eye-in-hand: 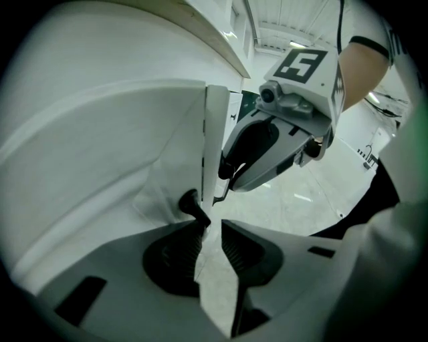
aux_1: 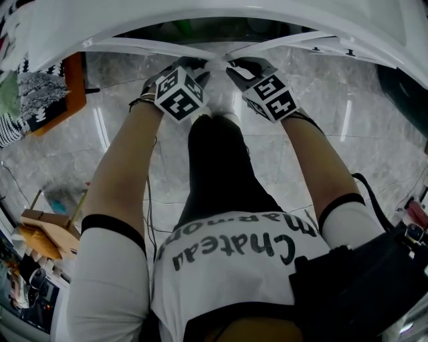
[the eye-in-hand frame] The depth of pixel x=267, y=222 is 62.5 centimeters.
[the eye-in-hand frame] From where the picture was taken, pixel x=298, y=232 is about 55.7 centimeters away.
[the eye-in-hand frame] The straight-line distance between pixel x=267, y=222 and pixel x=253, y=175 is 73.4 centimeters.
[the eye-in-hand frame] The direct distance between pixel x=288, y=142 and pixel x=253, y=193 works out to 78.9 centimeters.
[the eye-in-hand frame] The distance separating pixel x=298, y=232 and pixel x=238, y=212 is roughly 52.7 centimeters.
